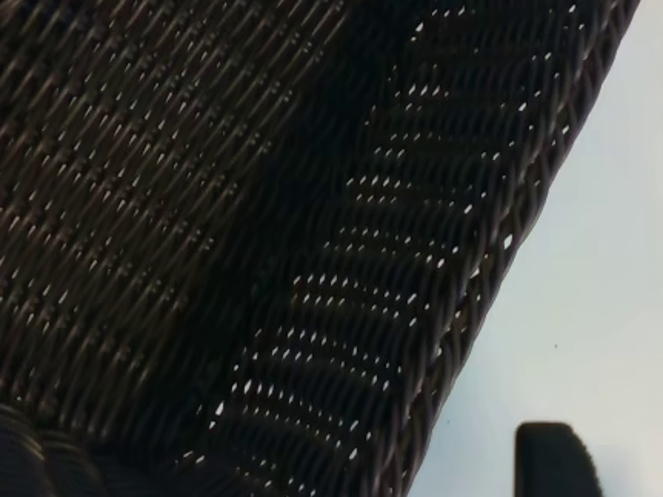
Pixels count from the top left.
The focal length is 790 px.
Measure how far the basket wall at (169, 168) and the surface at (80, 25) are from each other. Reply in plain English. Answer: Best guess: 2.0 inches.
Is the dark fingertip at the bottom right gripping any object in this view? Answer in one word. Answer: No
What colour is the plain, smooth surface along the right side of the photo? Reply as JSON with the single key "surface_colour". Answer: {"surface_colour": "white"}
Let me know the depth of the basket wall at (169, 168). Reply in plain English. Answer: 10.4 inches, roughly.
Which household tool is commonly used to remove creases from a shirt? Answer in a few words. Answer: A clothes iron
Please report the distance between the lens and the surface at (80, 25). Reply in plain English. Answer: Close to 9.6 inches.
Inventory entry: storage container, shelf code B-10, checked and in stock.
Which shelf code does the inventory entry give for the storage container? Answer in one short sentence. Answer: The shelf code is B-10.
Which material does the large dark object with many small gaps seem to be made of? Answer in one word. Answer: Wicker
